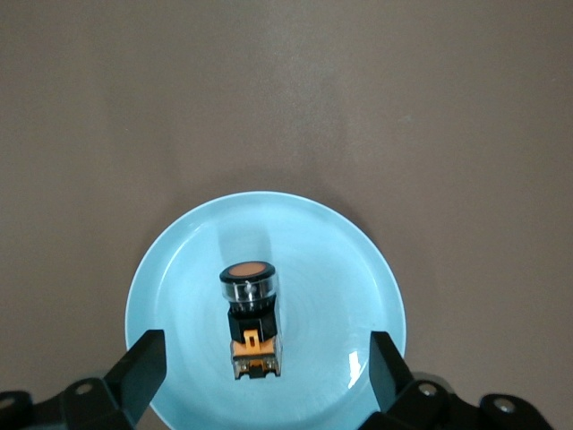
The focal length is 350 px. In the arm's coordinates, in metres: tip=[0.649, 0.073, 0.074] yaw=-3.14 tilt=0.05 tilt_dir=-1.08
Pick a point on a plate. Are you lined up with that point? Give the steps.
Plate: pixel (331, 279)
Where the gripper would land: (274, 317)
Error right in the image: about 0.037 m
Error up in the image: about 0.018 m
Image right, in the arm's axes = (cos(yaw), sin(yaw)) = (cos(-3.14), sin(-3.14)) = (-1.000, -0.002)
Image up, in the arm's axes = (-sin(yaw), cos(yaw)) = (0.002, -1.000)
Move = error right * image right + error up * image up = 0.037 * (-1.000, -0.002) + 0.018 * (0.002, -1.000) = (-0.037, -0.018) m
Goal = tip + move = (0.649, 0.073) + (-0.037, -0.018) = (0.612, 0.055) m
Length of the move = sqrt((-0.037)^2 + (-0.018)^2) = 0.041 m
Lined up (within 0.02 m)? 0.041 >= 0.02, so no
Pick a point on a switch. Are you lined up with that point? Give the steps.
Switch: pixel (249, 309)
Where the gripper would land: (274, 317)
Error right in the image: about -0.015 m
Error up in the image: about 0.006 m
Image right, in the arm's axes = (cos(yaw), sin(yaw)) = (cos(-3.14), sin(-3.14)) = (-1.000, -0.002)
Image up, in the arm's axes = (-sin(yaw), cos(yaw)) = (0.002, -1.000)
Move = error right * image right + error up * image up = -0.015 * (-1.000, -0.002) + 0.006 * (0.002, -1.000) = (0.015, -0.006) m
Goal = tip + move = (0.649, 0.073) + (0.015, -0.006) = (0.664, 0.067) m
Length of the move = sqrt(0.015^2 + (-0.006)^2) = 0.016 m
Lined up (within 0.02 m)? 0.016 < 0.02, so yes
